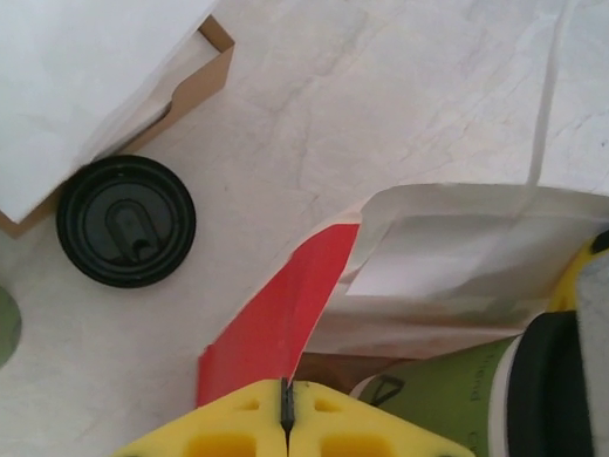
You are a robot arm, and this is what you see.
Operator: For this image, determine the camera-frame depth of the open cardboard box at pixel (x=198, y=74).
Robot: 33.1 cm
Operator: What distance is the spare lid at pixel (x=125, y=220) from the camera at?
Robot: 31.9 cm
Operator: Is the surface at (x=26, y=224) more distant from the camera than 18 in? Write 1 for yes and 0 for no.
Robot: 0
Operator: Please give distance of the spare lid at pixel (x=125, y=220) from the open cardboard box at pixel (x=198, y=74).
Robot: 11.8 cm
